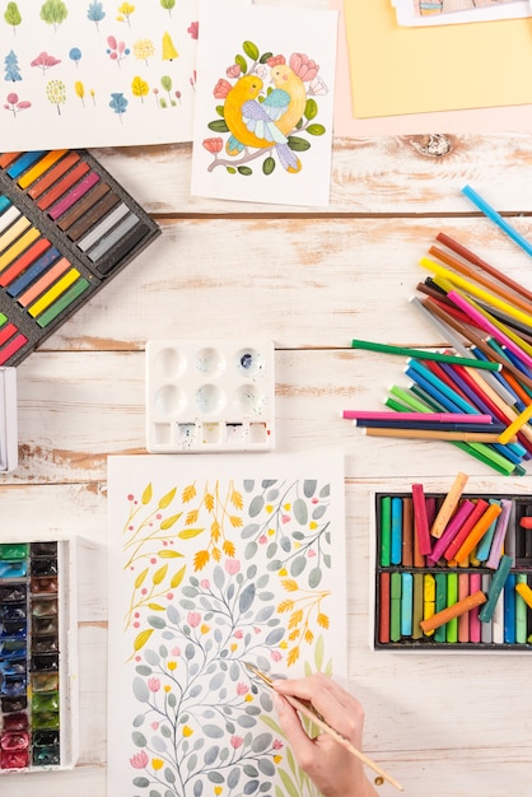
So which is larger, the paintbrush located at (327, 728) or else the green pastel stick located at (386, 531)? Answer: the paintbrush
distance from the pink pastel stick located at (421, 520) to the green pastel stick located at (386, 531)? A rough figure will do. Answer: 3 cm
Any idea how wide the green pastel stick located at (386, 531) is? A rough figure will do. Answer: 1 cm
Would a 2 cm slot accommodate the blue pastel stick located at (509, 609) widthwise? Answer: yes
How far away from the viewer does the blue pastel stick located at (509, 609) sit? A rough figure will do. Answer: 114 cm
how big is the pink pastel stick located at (421, 520) lengthwise
A rough figure will do. Answer: 6 cm
Figure out the length of the blue pastel stick located at (509, 609). A rough figure will do. Answer: 6 cm
